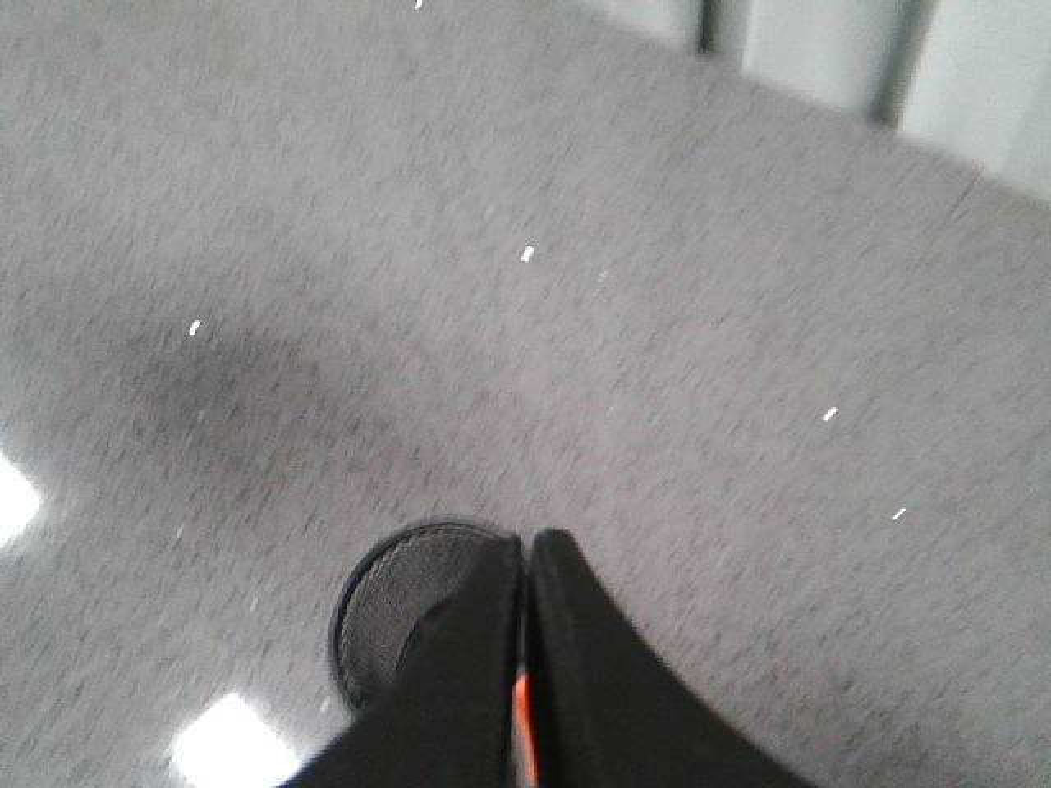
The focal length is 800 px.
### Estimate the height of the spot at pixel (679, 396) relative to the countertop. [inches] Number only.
0.0

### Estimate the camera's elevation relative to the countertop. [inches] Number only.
16.2

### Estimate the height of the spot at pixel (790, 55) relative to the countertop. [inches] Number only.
0.7

